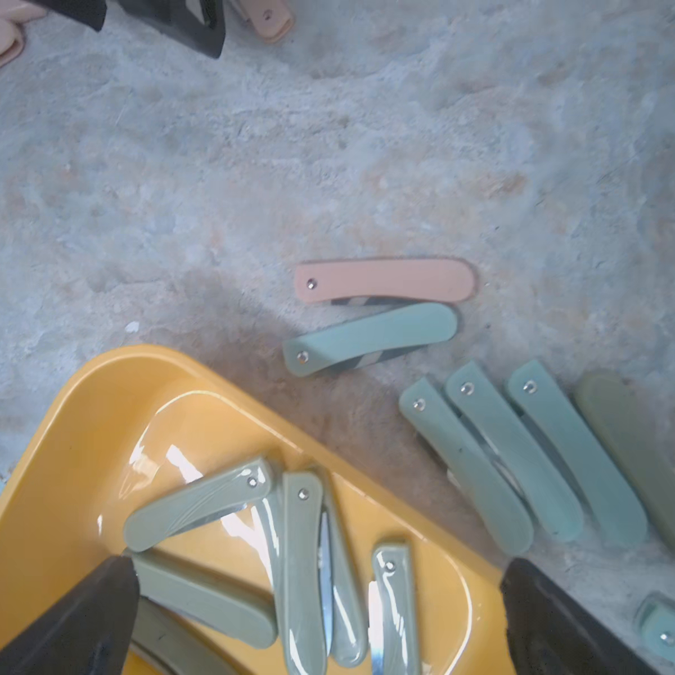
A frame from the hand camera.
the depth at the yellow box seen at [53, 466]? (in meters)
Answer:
around 0.190 m
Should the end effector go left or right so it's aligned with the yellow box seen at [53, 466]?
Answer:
left
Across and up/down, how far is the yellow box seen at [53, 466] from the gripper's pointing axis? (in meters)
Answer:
left 0.132 m, down 0.043 m
